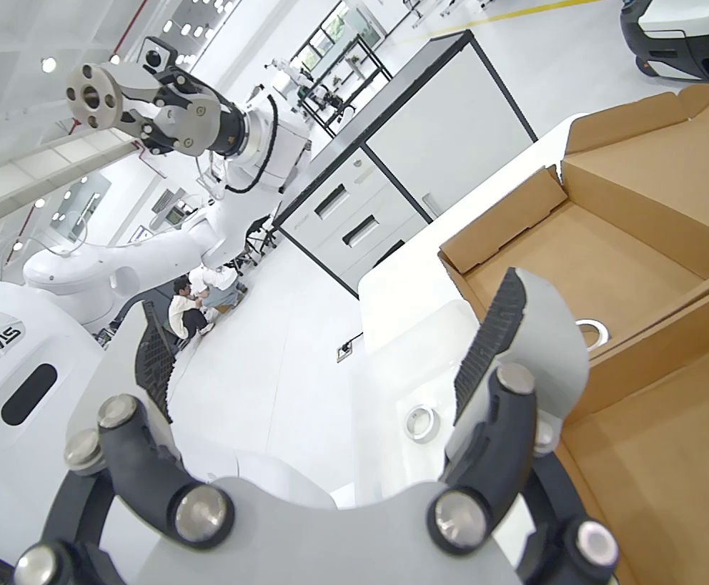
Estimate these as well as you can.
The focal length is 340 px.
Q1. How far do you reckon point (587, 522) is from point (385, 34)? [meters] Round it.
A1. ~6.54 meters

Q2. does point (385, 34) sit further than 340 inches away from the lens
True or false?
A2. False

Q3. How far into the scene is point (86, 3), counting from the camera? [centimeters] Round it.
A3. ~389 centimeters

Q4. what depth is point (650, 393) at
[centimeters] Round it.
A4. ~32 centimeters

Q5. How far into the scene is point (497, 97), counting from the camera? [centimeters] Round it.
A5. ~89 centimeters

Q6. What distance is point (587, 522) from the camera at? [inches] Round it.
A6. ~3 inches

